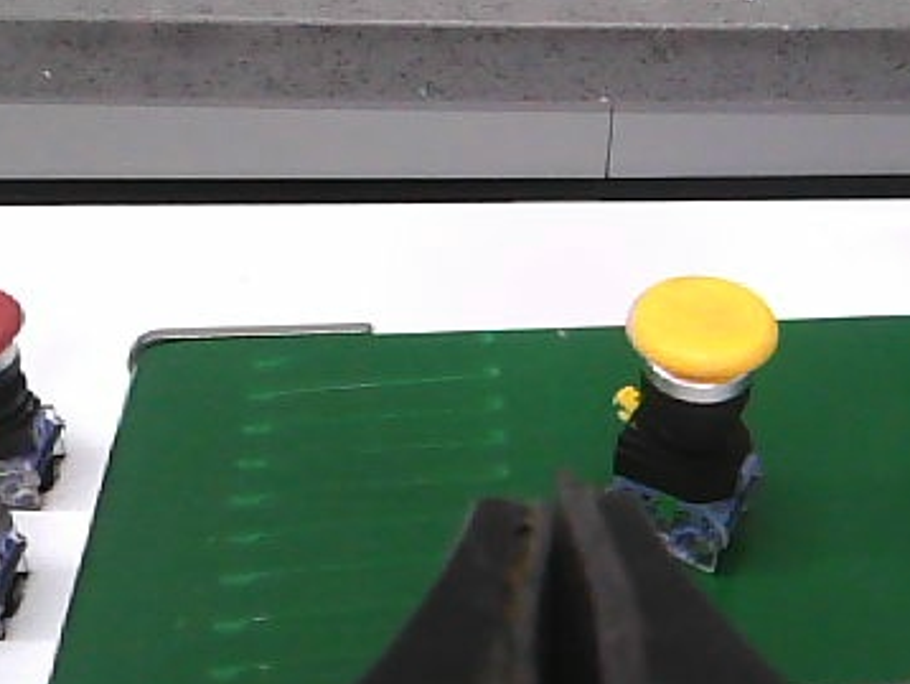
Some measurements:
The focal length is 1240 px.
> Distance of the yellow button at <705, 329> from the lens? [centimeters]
Approx. 31.2cm.
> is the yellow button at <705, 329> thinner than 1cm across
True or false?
False.
